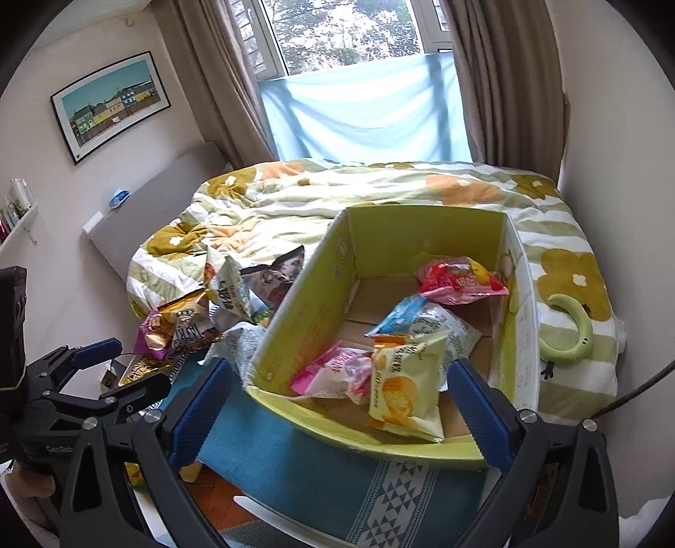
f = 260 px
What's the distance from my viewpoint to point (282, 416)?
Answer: 0.181 meters
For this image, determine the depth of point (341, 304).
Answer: 0.374 meters
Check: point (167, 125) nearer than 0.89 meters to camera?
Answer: no
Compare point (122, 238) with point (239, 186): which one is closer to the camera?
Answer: point (122, 238)
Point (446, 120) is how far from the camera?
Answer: 1.121 meters
